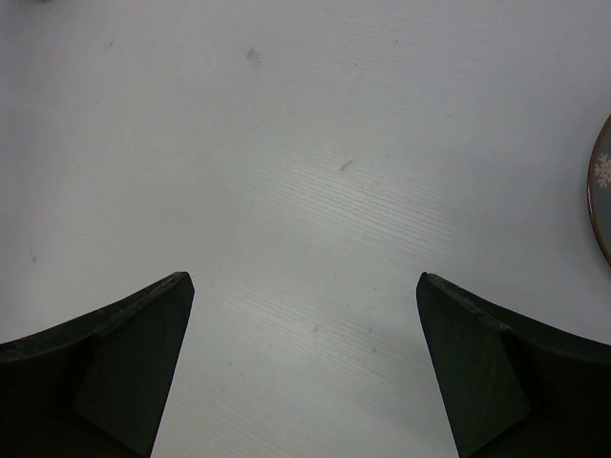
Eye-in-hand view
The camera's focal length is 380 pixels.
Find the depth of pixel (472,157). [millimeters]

303 mm.

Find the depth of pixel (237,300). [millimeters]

358 mm.

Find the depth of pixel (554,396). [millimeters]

66 mm.

